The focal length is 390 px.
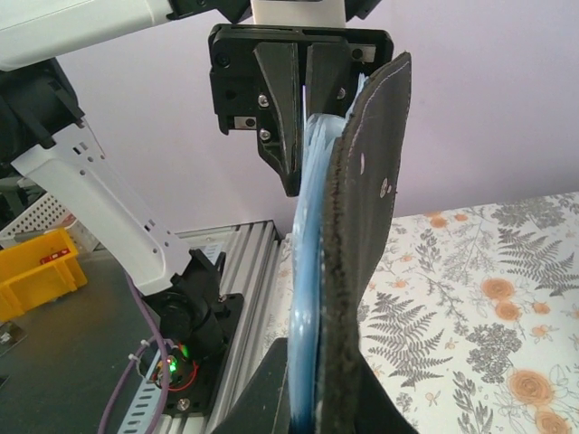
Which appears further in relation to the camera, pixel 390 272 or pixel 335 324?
pixel 390 272

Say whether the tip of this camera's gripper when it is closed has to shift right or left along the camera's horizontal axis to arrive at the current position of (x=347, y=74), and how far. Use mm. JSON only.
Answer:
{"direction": "right", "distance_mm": 23}

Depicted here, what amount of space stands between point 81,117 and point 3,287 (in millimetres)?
444

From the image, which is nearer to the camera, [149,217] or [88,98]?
[149,217]

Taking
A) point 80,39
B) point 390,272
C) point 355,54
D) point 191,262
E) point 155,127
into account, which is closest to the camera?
point 355,54

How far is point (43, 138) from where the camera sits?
367 millimetres

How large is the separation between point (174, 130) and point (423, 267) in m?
0.496

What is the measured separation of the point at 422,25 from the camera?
22.18 inches

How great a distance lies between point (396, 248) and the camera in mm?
637

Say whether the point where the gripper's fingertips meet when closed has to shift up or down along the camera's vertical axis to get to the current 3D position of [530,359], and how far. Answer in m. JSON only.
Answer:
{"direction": "down", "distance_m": 0.126}

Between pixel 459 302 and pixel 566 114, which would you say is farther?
pixel 566 114

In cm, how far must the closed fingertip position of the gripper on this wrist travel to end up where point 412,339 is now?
43.2

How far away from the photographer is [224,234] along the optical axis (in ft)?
2.644

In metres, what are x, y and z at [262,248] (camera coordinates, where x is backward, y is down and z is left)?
(-0.735, 0.059, 0.049)

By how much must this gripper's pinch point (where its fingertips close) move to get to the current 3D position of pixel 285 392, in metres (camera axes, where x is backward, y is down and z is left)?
(0.025, -0.003, 0.008)

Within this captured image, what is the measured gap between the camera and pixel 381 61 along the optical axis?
21.8 cm

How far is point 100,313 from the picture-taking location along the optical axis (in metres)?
0.691

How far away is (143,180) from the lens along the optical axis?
2.583 ft

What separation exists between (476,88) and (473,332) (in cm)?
38.0

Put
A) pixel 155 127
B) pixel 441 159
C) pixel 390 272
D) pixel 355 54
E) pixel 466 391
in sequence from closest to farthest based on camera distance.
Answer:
pixel 355 54
pixel 466 391
pixel 390 272
pixel 441 159
pixel 155 127

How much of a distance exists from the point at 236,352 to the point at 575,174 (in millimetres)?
648

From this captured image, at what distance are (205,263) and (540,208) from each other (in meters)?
0.543

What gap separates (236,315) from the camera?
59.7 cm

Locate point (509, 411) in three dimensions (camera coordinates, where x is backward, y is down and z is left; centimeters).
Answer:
(-38.0, 19.9, -22.5)

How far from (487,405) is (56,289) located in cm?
73.6

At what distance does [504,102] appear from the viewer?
607 millimetres

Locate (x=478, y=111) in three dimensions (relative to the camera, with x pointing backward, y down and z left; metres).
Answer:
(-0.621, -0.174, -0.311)
